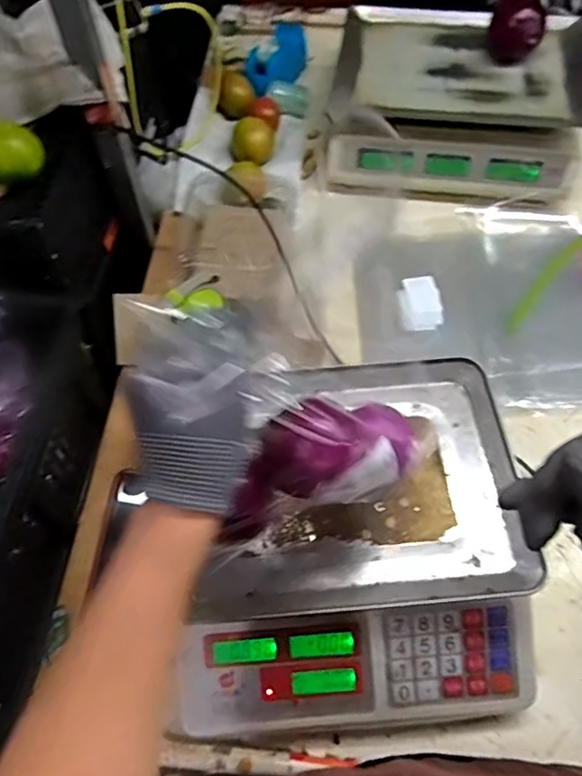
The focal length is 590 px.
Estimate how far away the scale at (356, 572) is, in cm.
54.3
